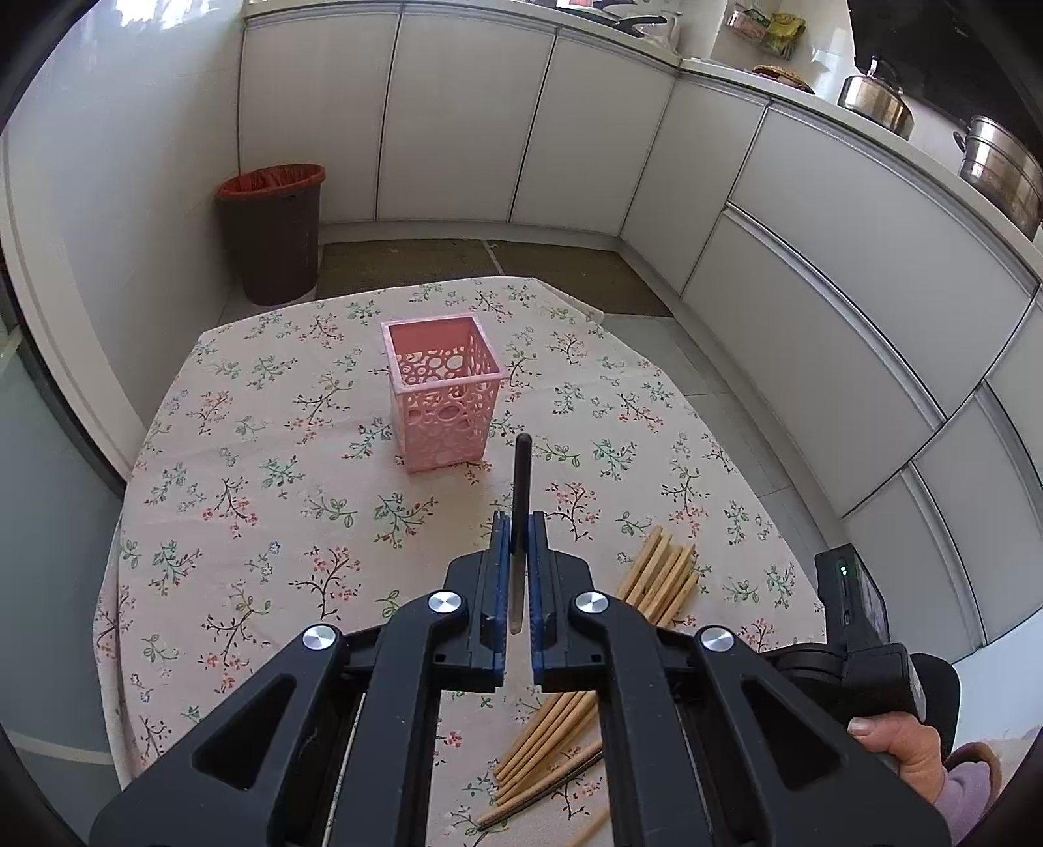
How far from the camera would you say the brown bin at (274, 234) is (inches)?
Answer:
26.4 inches.
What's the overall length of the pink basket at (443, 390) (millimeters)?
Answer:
119 millimeters.
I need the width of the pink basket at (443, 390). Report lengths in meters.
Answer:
0.073 meters.
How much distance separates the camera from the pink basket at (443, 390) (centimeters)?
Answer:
25.5 centimeters.
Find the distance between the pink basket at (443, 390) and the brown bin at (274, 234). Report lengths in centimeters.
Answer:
74.5 centimeters.
